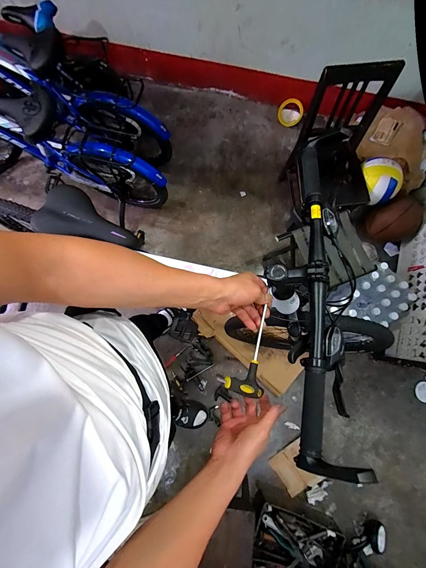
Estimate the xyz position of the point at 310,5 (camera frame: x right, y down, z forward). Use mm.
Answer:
(400, -1144, 1078)

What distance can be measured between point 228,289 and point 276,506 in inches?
48.39

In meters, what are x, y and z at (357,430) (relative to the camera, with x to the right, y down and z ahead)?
(0.699, 0.709, 1.271)

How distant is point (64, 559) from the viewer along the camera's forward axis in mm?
201

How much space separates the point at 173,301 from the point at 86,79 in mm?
1517

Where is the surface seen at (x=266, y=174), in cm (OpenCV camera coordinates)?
(31.2, -63.2, 152.0)

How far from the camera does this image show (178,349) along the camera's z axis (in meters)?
1.342

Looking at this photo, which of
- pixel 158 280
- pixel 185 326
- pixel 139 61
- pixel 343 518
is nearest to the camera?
pixel 158 280

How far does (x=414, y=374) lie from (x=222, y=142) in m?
1.616

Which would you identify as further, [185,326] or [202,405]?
[202,405]

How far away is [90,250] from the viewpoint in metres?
0.324

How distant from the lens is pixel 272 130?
5.134ft

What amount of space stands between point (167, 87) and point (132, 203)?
2.560ft

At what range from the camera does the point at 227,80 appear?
1.514 meters

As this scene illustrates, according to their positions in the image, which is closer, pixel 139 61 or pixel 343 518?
pixel 343 518

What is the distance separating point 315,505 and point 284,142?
1.872m

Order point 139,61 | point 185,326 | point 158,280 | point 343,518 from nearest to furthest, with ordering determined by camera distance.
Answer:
point 158,280 < point 185,326 < point 343,518 < point 139,61

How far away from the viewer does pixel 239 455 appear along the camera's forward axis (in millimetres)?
417

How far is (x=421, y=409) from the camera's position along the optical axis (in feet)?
4.197

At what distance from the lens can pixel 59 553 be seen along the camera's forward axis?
0.200 metres

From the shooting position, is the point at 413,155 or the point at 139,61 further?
the point at 139,61

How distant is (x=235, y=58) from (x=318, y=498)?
219.5 cm

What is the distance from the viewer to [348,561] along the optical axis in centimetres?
115.4
